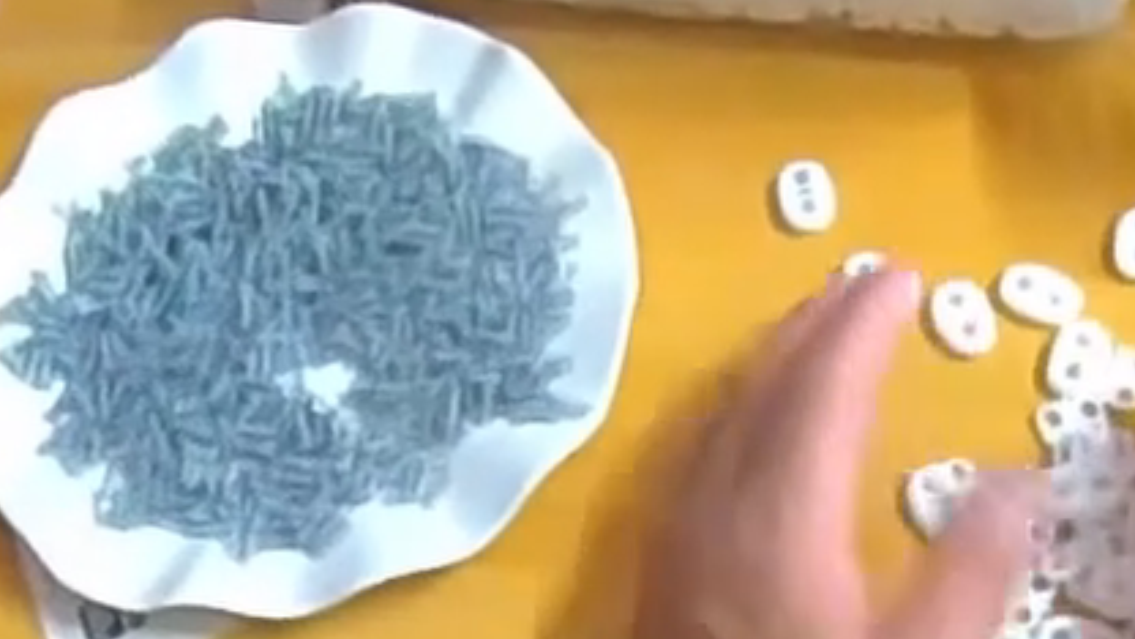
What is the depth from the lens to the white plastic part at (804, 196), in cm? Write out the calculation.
Opposite edges: (804, 159), (804, 234)
Physical span parallel to the image plane ≈ 2.2 cm
Span in the image = 234 − 159 = 75 px
Focal length ≈ 1910 px
Depth = focal length × physical span ÷ span in the image = 1910 × 2.2 ÷ 75 = 56.0 cm
